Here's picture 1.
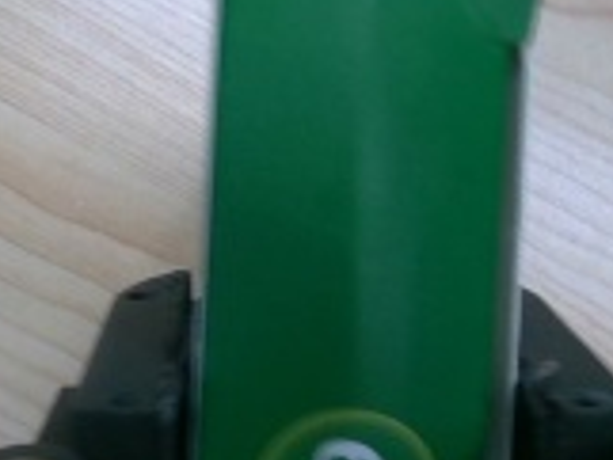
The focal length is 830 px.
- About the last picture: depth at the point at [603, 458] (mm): 76
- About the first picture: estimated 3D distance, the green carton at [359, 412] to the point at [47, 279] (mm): 148
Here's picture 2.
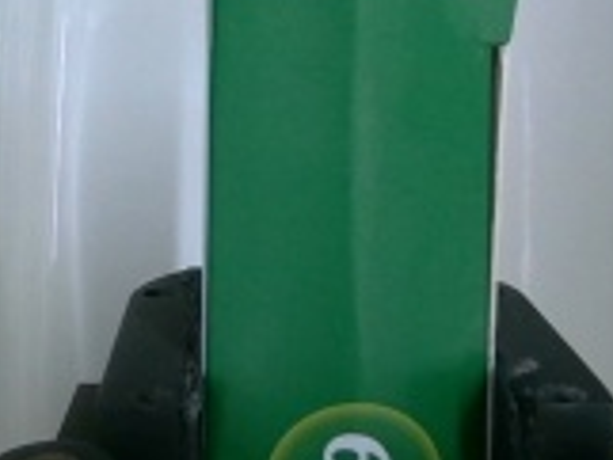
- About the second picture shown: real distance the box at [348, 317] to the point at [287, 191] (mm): 14
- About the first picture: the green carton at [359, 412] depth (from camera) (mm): 78
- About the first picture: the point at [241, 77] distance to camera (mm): 81
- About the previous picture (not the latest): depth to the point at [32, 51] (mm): 207
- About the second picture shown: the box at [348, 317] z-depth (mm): 80
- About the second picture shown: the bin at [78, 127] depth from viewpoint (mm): 306
